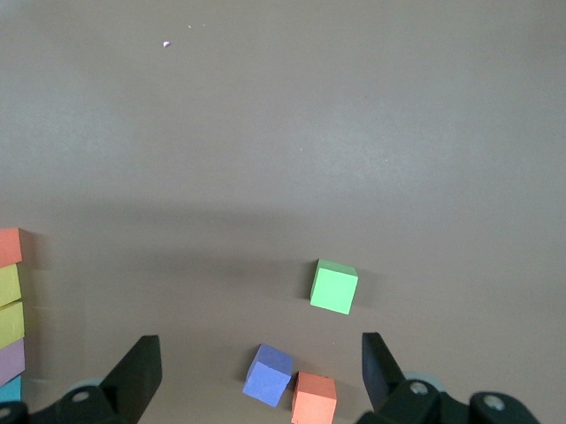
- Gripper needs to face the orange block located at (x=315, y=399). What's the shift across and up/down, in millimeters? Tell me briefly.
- 61 mm right and 273 mm down, then it's aligned.
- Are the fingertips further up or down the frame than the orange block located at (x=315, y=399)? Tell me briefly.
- The fingertips are further up in the frame.
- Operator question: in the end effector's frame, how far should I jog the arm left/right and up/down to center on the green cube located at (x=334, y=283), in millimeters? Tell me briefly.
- Go 88 mm right and 84 mm down.
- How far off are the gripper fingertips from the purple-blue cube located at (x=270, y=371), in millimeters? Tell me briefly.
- Close to 408 mm.
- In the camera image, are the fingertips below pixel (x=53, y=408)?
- No.
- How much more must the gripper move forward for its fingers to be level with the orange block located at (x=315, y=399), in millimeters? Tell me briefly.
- The orange block located at (x=315, y=399): 339 mm.
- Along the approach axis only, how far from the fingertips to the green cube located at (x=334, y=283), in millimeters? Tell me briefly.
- Around 338 mm to go.
